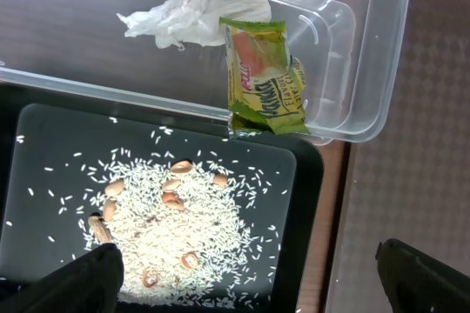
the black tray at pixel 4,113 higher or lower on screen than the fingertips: Higher.
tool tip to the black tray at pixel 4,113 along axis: 142 mm.
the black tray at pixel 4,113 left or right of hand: Left.
